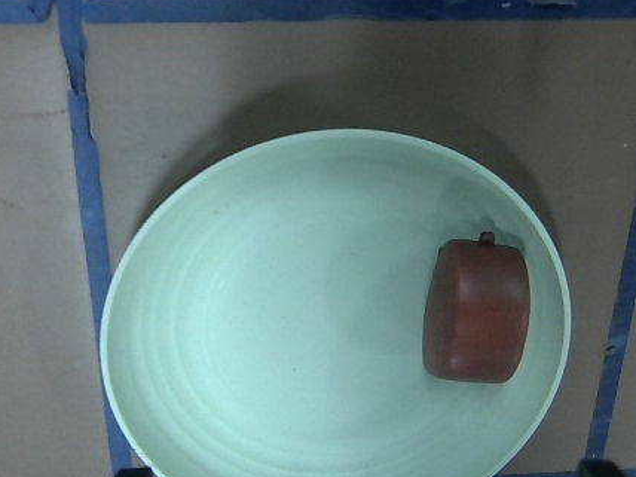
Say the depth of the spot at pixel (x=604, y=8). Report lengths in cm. That's 27.1 cm.
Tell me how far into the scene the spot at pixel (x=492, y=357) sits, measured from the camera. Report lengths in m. Looks like 0.277 m.
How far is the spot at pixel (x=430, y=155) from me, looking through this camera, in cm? Its depth is about 26.6 cm.
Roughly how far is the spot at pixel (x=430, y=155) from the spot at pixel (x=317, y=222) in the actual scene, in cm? Best guess: 5.7 cm.
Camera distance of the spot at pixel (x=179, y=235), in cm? It's 28.1 cm away.
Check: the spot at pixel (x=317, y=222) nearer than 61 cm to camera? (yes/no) Yes
